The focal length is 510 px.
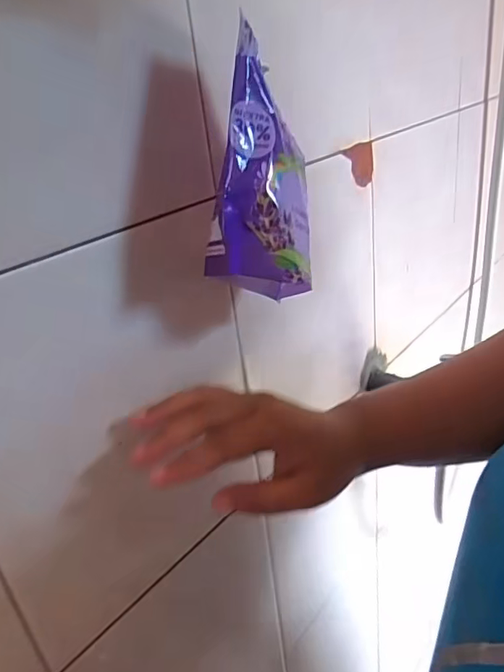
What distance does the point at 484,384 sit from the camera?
14.37 inches

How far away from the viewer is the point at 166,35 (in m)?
0.273

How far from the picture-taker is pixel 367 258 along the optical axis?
1.601 ft

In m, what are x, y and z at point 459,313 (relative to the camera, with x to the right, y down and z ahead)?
(0.297, -0.034, 0.731)

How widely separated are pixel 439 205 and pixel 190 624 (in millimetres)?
696

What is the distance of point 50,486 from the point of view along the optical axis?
0.960 feet

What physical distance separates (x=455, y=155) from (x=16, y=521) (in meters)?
0.583

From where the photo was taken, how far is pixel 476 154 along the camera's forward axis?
0.633 metres

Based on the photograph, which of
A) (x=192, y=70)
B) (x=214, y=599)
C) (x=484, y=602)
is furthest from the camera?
(x=214, y=599)

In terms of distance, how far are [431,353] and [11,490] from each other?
59.4cm

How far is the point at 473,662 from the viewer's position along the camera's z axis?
0.790 ft

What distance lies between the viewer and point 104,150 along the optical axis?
0.324 metres

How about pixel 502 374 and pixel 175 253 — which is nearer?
pixel 175 253

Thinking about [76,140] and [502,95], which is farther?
[502,95]

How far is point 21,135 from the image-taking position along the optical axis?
0.297 metres

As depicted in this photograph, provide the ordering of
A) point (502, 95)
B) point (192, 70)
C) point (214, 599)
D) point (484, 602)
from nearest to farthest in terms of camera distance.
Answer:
point (484, 602) < point (192, 70) < point (502, 95) < point (214, 599)

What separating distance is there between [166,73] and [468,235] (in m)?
0.524

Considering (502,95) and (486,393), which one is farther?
(502,95)

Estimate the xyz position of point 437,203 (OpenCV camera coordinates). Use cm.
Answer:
(22.7, -16.2, 61.9)

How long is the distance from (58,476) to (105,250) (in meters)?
0.133

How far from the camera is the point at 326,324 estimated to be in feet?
1.566

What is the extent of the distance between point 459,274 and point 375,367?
23.2 centimetres

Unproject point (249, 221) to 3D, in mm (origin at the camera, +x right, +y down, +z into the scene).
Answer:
(-1, -63, 274)
